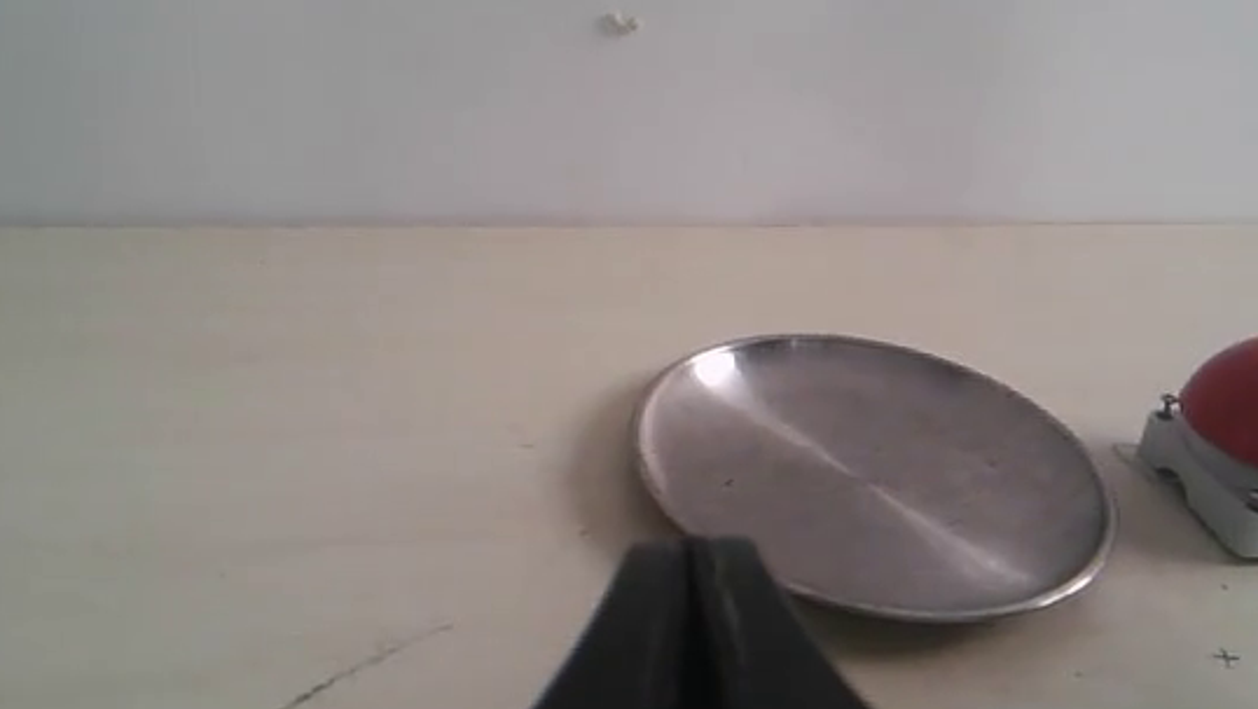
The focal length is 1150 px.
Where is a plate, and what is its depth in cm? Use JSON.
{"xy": [903, 487], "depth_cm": 49.2}
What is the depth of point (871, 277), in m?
0.687
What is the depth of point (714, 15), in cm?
66.8
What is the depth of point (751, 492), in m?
0.479
